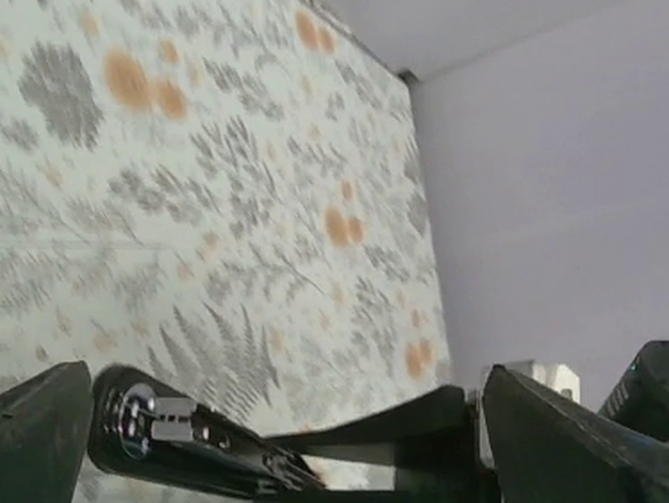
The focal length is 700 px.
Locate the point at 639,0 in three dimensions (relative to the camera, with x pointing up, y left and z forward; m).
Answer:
(0.291, -0.354, 0.850)

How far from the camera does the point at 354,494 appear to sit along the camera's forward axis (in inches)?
13.33

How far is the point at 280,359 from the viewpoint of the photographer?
531 mm

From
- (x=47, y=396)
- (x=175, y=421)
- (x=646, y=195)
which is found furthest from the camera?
(x=646, y=195)

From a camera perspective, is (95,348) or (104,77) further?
(104,77)

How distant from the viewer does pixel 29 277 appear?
35.2 cm

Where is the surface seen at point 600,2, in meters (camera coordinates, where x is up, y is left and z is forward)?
(0.292, -0.312, 0.857)

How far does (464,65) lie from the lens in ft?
3.11

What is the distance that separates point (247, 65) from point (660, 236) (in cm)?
50.1

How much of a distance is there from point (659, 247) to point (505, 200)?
18.4 cm

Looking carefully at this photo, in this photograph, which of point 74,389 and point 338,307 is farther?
point 338,307

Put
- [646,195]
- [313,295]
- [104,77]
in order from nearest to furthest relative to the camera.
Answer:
1. [104,77]
2. [313,295]
3. [646,195]

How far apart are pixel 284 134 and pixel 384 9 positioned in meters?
0.27

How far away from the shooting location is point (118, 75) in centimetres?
44.9

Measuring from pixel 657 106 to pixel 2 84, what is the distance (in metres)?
0.71

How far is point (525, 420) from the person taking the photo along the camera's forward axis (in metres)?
0.13

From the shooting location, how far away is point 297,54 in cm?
67.7

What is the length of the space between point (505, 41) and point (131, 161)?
2.036ft

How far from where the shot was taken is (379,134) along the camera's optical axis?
0.80 metres

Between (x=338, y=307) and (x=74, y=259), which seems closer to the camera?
(x=74, y=259)

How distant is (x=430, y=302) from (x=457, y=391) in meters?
0.50

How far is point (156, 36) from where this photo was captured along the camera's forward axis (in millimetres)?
493

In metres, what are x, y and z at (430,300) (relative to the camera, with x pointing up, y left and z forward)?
(-0.058, -0.112, 0.827)
